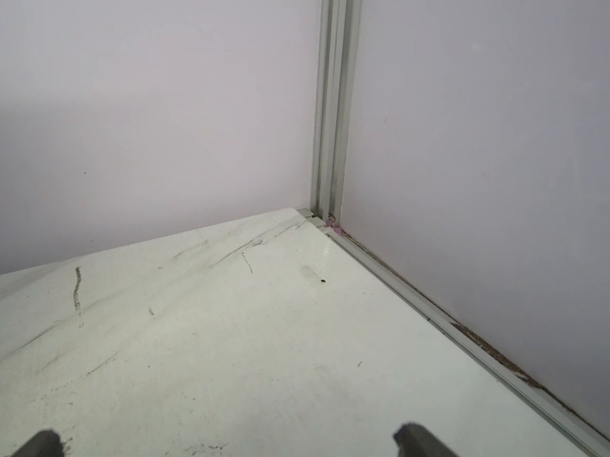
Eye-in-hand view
(1) Say the depth of the point at (65, 353). Answer in metres.
Solution: approximately 0.242 metres
(2) Say the depth of the point at (510, 122). Answer in metres.
Solution: approximately 0.314 metres
(3) Say the depth of the point at (123, 103). Answer in metres.
Solution: approximately 0.343 metres
(4) Say the depth of the point at (139, 447). Answer in metres.
Solution: approximately 0.194 metres
(5) Say the depth of the point at (550, 135). Answer in metres.
Solution: approximately 0.295 metres
(6) Say the depth of the point at (256, 225). Answer in metres.
Solution: approximately 0.437 metres
(7) How far are the point at (65, 353) and the point at (7, 182) from each other, in metres?
Solution: approximately 0.194 metres
